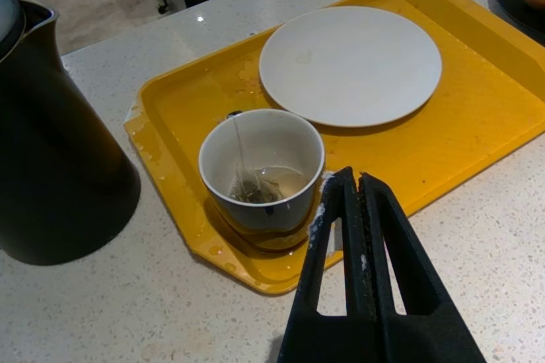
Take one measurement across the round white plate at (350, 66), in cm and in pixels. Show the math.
Real size ≈ 20.2 cm
Opposite edges: (259, 66), (441, 66)
Size in the image = 441 - 259 = 182 px
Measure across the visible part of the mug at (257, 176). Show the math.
Real size ≈ 9.9 cm
Opposite edges: (243, 236), (273, 109)
Size in the image = sqrt((273 - 243)^2 + (236 - 109)^2) = 130 px
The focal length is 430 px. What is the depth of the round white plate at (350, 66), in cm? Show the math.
Distance from the camera = focal length * real size / size in the image = 430 * 20.2 / 182 = 47.7 cm
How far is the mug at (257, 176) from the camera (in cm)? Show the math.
Distance from the camera = focal length * real size / size in the image = 430 * 9.9 / 130 = 32.7 cm
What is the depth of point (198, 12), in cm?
56.8
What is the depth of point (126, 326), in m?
0.337
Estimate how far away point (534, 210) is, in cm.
39.2
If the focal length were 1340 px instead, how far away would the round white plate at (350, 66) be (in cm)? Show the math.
Distance from the camera = focal length * real size / size in the image = 1340 * 20.2 / 182 = 148.7 cm
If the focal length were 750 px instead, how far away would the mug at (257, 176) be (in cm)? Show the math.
Distance from the camera = focal length * real size / size in the image = 750 * 9.9 / 130 = 57.1 cm
